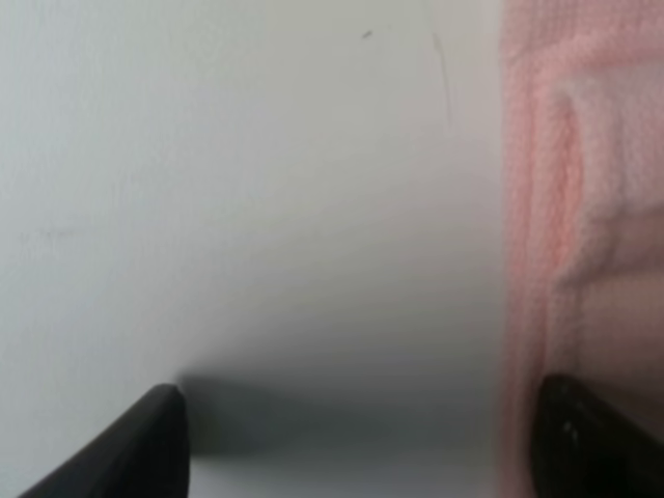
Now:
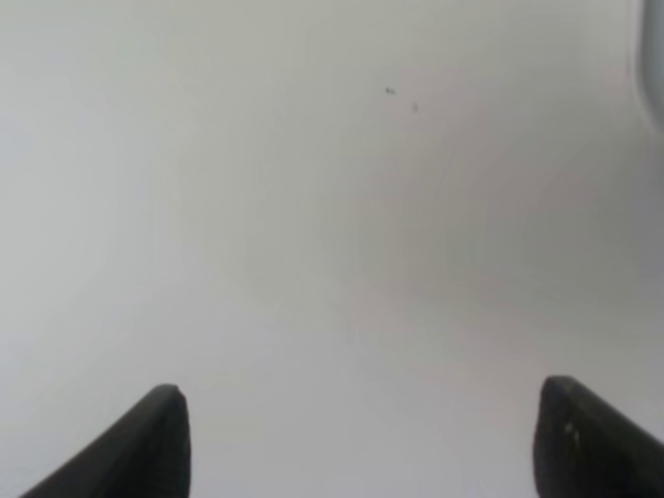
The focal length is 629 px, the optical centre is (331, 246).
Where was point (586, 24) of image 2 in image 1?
out of view
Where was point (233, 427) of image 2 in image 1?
[213, 243]
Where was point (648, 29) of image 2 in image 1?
out of view
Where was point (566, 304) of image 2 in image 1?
out of view
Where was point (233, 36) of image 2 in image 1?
out of view
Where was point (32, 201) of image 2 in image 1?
out of view
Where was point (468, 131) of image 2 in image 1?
out of view
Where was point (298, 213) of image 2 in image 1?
out of view
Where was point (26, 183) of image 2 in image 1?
out of view
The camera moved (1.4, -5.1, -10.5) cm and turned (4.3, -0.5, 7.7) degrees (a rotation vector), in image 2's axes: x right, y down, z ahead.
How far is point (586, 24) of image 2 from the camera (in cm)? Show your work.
Match in image 1: out of view, so can't triangulate
Depth ≈ 18.2 cm
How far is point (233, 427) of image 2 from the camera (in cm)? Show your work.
Match in image 1: (213, 243)
Lens distortion: small
With the camera's turn undone = (213, 243) rotated by (-4.3, 0.5, -7.7) degrees = (222, 306)
Shift in y = 306 - 427 = -121 px
Pixels from centre = 306 - 246 = 60 px
Depth = (focal length · move down - pixels from centre · move ahead) / shift = (629 · (-5.1) - 60 · (-10.5)) / (-121) = (-3207.9 - (-630)) / (-121) = -2577.9 / (-121) = 21.3 cm
